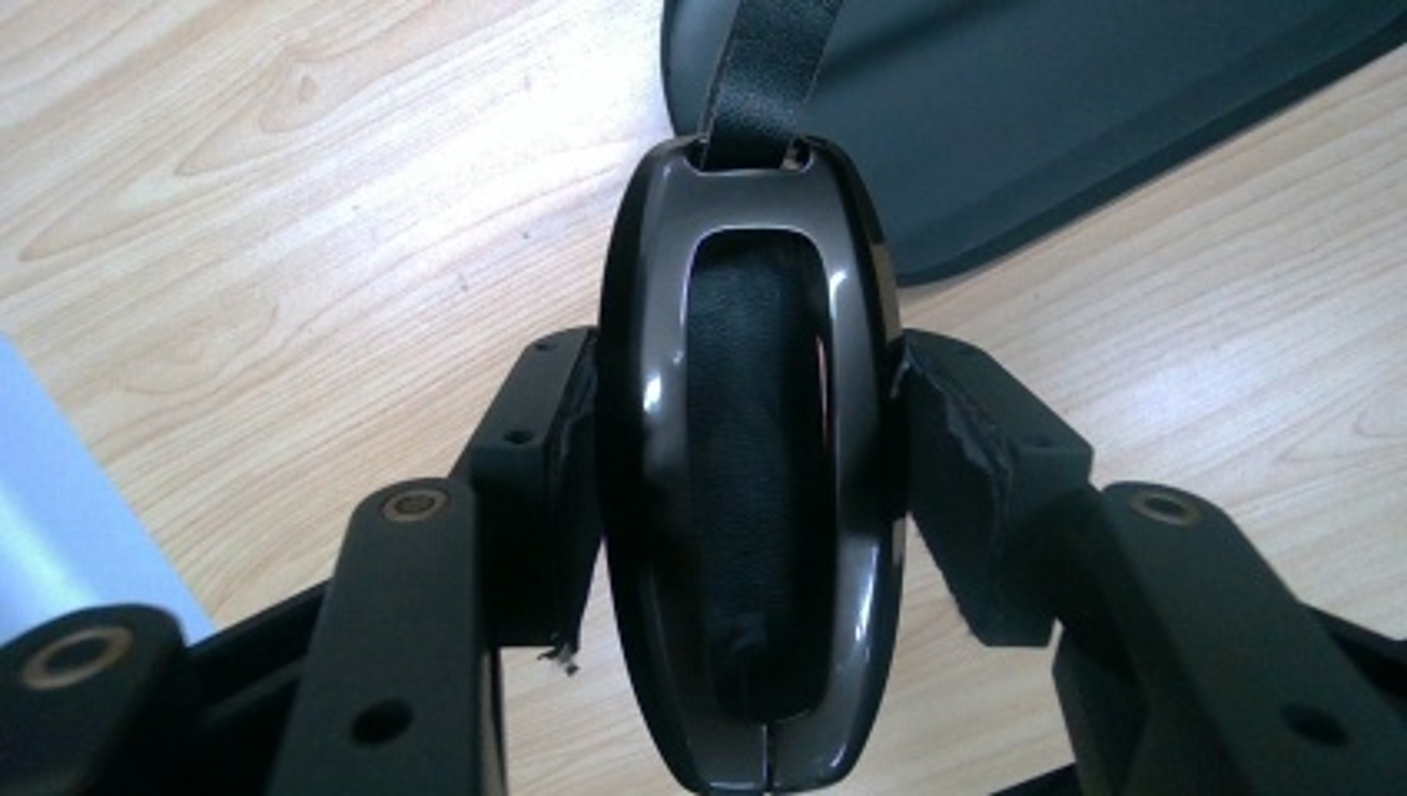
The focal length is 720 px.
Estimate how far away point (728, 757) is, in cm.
10.9
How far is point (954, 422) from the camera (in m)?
0.089
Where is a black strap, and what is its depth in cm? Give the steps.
Pixel: (768, 64)
Opposite edges: (721, 67), (805, 96)
Size in pixels = sqrt((805 - 721)^2 + (96 - 67)^2) = 89 px
Real size: about 1.2 cm
Distance from the camera = focal length * real size / size in pixels = 720 * 1.2 / 89 = 9.7 cm
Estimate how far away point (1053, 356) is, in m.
0.283
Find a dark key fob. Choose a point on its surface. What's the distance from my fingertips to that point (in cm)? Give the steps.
Where the fingertips would meet: pixel (768, 411), depth: about 11.2 cm
Dark key fob: pixel (748, 316), depth: about 9.9 cm
Ahead = object depth - fingertip depth = 9.9 - 11.2 = -1.3 cm
Right of the fingertips: about -0.4 cm
Down from the fingertips: about -1.3 cm
Total distance = sqrt(ahead^2 + right^2 + down^2) = sqrt((-1.3)^2 + (-0.4)^2 + (-1.3)^2) = 1.9 cm
